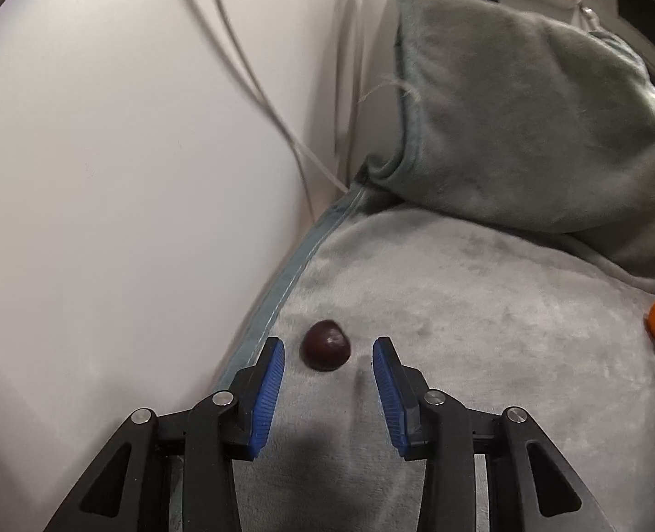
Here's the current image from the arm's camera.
Where along the depth axis is the white wall at (105, 197), counting from the camera, in centimetres? Roughly is fine. Number only.
5
Give me the depth of pixel (404, 203). Report lengths in centimetres. Roughly is fine. Number only.
21
What is the depth value of pixel (160, 356), in centimetres? Roughly is fine. Number only.
9
What is the distance between the camera and the small dark red fruit at (326, 344), in centimetres? Roughly is fine. Number only.
12
Is it the case that pixel (327, 260) is closer to the camera than pixel (346, 207)? (yes/no)
yes
How far away from the viewer does pixel (439, 432) sit, in centimetres? Roughly is fine. Number only.
6
